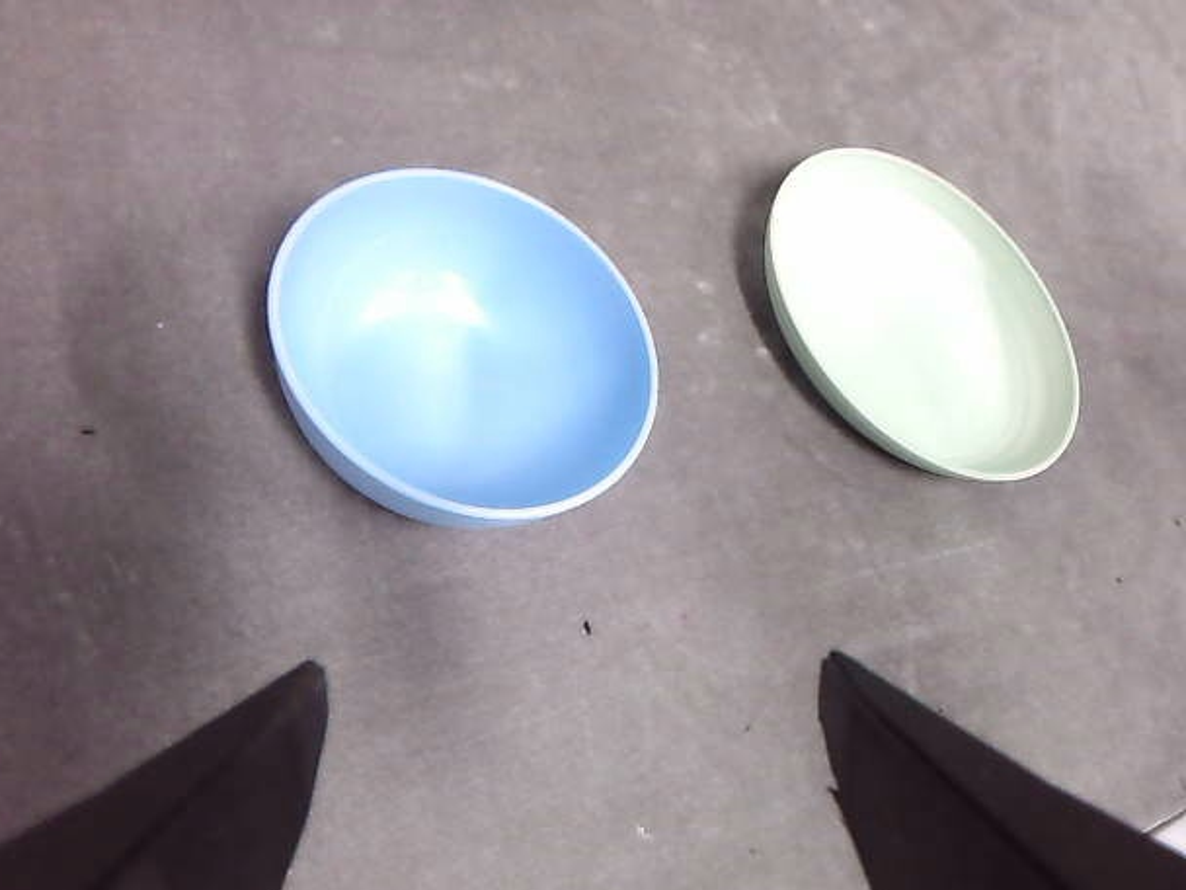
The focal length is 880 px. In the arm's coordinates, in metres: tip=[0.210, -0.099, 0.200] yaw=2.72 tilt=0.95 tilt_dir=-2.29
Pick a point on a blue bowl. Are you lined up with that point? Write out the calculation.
Blue bowl: pixel (465, 342)
Spot straight below the gripper: (355, 853)
Error right in the picture ~ 0.018 m
Error up in the picture ~ 0.190 m
Picture right, in the arm's axes = (cos(yaw), sin(yaw)) = (cos(2.72), sin(2.72)) = (-0.912, 0.409)
Picture up, in the arm's axes = (-sin(yaw), cos(yaw)) = (-0.409, -0.912)
Move = error right * picture right + error up * picture up = 0.018 * (-0.912, 0.409) + 0.190 * (-0.409, -0.912) = (-0.094, -0.166) m
New position = tip + move = (0.210, -0.099) + (-0.094, -0.166) = (0.116, -0.265) m
Length of the move = sqrt((-0.094)**2 + (-0.166)**2) = 0.191 m
Lined up (within 0.02 m)? 0.191 >= 0.02, so no
